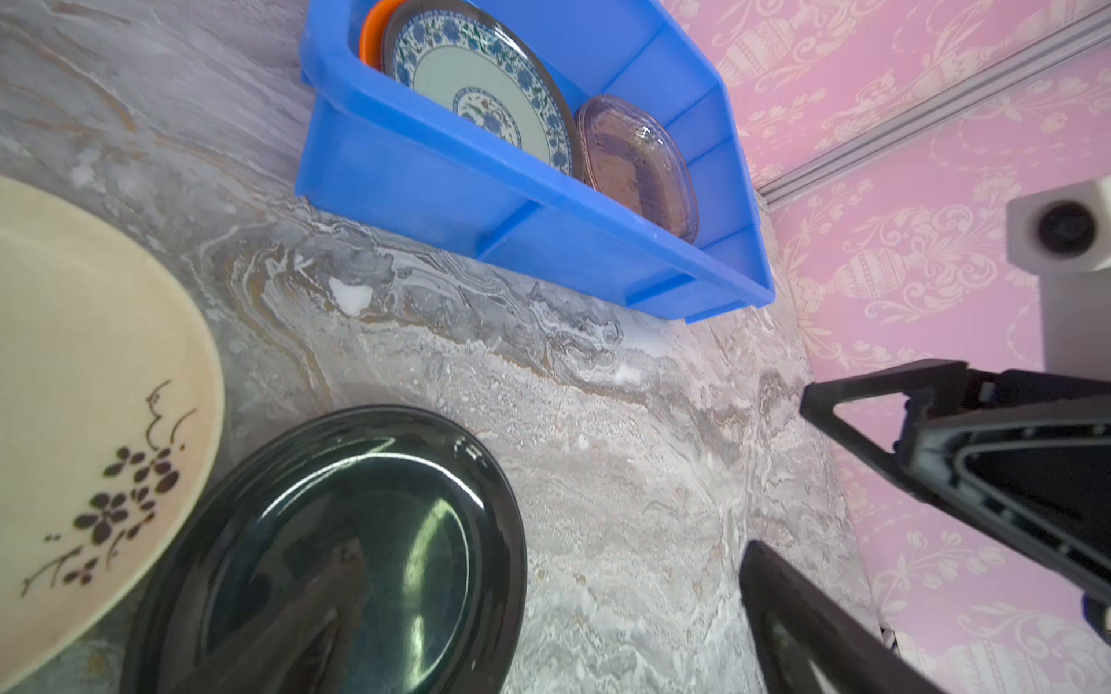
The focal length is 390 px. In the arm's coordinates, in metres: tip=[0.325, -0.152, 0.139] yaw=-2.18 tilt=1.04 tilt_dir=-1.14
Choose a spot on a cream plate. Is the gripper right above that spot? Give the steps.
Cream plate: at (91, 390)
Going straight down, the gripper lands at: (382, 534)
Offset right in the image ~ -0.105 m
Offset up in the image ~ 0.047 m
Image right, in the arm's axes = (cos(yaw), sin(yaw)) = (cos(-2.18), sin(-2.18)) = (-0.572, -0.820)
Image up, in the arm's axes = (-sin(yaw), cos(yaw)) = (0.820, -0.572)
Move = offset right * image right + offset up * image up = -0.105 * (-0.572, -0.820) + 0.047 * (0.820, -0.572) = (0.099, 0.059) m
Target = tip + move = (0.325, -0.152) + (0.099, 0.059) = (0.424, -0.093) m
Length of the move = sqrt(0.099**2 + 0.059**2) = 0.115 m
Lined up (within 0.02 m)? 0.115 >= 0.02, so no
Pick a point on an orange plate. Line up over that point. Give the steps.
Orange plate: at (373, 36)
Going straight down, the gripper lands at: (382, 534)
Offset right in the image ~ -0.050 m
Offset up in the image ~ 0.230 m
Image right, in the arm's axes = (cos(yaw), sin(yaw)) = (cos(-2.18), sin(-2.18)) = (-0.572, -0.820)
Image up, in the arm's axes = (-sin(yaw), cos(yaw)) = (0.820, -0.572)
Move = offset right * image right + offset up * image up = -0.050 * (-0.572, -0.820) + 0.230 * (0.820, -0.572) = (0.217, -0.091) m
Target = tip + move = (0.325, -0.152) + (0.217, -0.091) = (0.542, -0.243) m
Length of the move = sqrt(0.217**2 + (-0.091)**2) = 0.235 m
Already lined up (within 0.02 m)? 0.235 >= 0.02, so no
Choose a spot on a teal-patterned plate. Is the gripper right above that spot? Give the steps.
Teal-patterned plate: at (481, 91)
Going straight down, the gripper lands at: (382, 534)
Offset right in the image ~ 0.021 m
Offset up in the image ~ 0.261 m
Image right, in the arm's axes = (cos(yaw), sin(yaw)) = (cos(-2.18), sin(-2.18)) = (-0.572, -0.820)
Image up, in the arm's axes = (-sin(yaw), cos(yaw)) = (0.820, -0.572)
Move = offset right * image right + offset up * image up = 0.021 * (-0.572, -0.820) + 0.261 * (0.820, -0.572) = (0.202, -0.167) m
Target = tip + move = (0.325, -0.152) + (0.202, -0.167) = (0.527, -0.319) m
Length of the move = sqrt(0.202**2 + (-0.167)**2) = 0.262 m
Lined up (within 0.02 m)? 0.262 >= 0.02, so no
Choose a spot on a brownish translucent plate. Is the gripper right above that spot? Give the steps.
Brownish translucent plate: at (643, 162)
Going straight down, the gripper lands at: (382, 534)
Offset right in the image ~ 0.207 m
Offset up in the image ~ 0.316 m
Image right, in the arm's axes = (cos(yaw), sin(yaw)) = (cos(-2.18), sin(-2.18)) = (-0.572, -0.820)
Image up, in the arm's axes = (-sin(yaw), cos(yaw)) = (0.820, -0.572)
Move = offset right * image right + offset up * image up = 0.207 * (-0.572, -0.820) + 0.316 * (0.820, -0.572) = (0.141, -0.350) m
Target = tip + move = (0.325, -0.152) + (0.141, -0.350) = (0.466, -0.502) m
Length of the move = sqrt(0.141**2 + (-0.350)**2) = 0.377 m
Lined up (within 0.02 m)? 0.377 >= 0.02, so no
